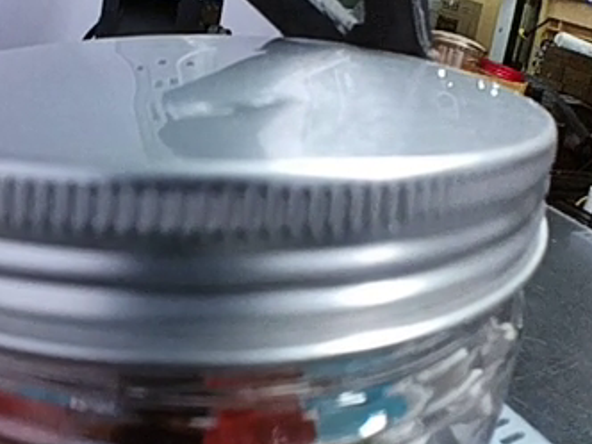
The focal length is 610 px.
Query: Pixel (562, 66) nearer to the lens than pixel (211, 255)?
Result: no
Query: dist pixel (211, 255) to pixel (380, 439)? Reply in plain English.
Result: About 0.021 metres apart.
Query: Tell me the distance from the viewpoint to pixel (380, 439). Reply in plain English.
Result: Pixel (380, 439) sits about 0.045 metres away.
Query: Let me know whether pixel (523, 32) is farther from the camera than 6.3 metres.
Result: no
Query: what is distance between pixel (139, 213) and pixel (523, 32)
Reply in plain English.
Result: The distance is about 4.660 metres.
